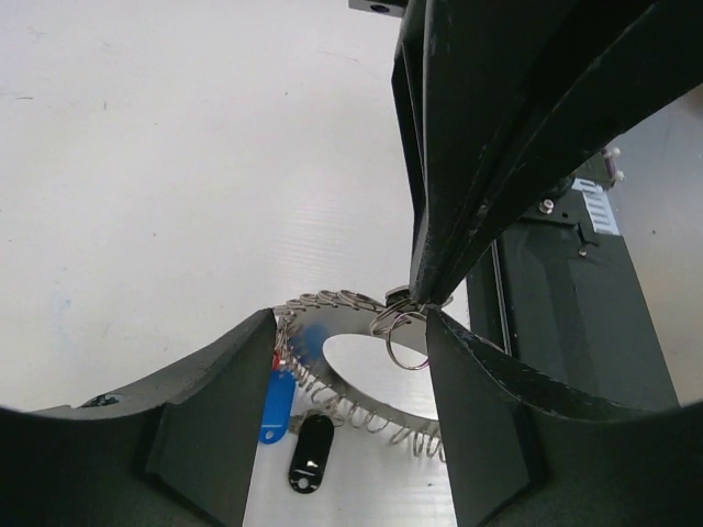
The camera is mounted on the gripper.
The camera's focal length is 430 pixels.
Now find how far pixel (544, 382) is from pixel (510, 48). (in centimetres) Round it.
~6 cm
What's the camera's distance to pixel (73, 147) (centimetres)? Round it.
37 cm from the camera.
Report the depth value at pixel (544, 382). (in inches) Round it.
Roughly 3 in from the viewpoint.
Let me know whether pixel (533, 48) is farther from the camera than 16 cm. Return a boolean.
false
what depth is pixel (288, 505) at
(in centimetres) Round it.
26 cm.
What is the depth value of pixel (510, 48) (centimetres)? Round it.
Pixel (510, 48) sits about 7 cm away.
